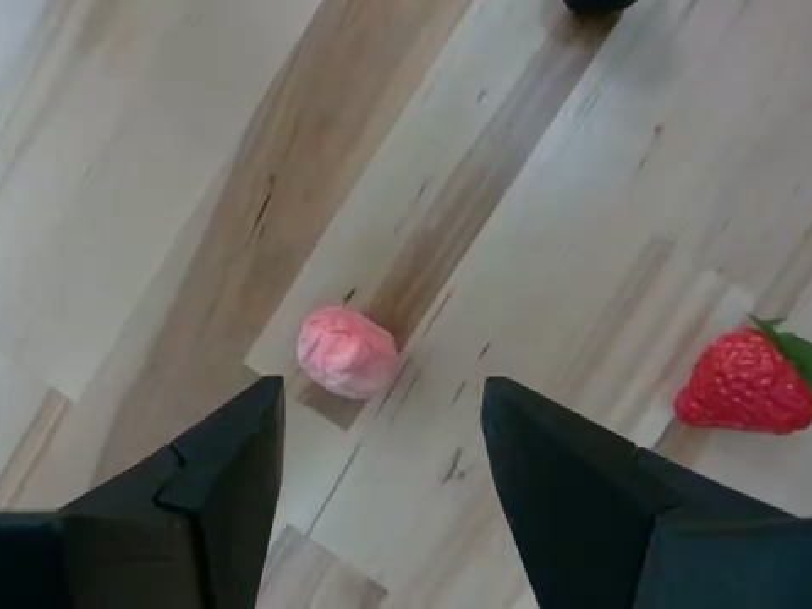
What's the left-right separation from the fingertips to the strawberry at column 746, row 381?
Right by 10.6cm.

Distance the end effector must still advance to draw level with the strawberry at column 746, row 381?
4.4cm.

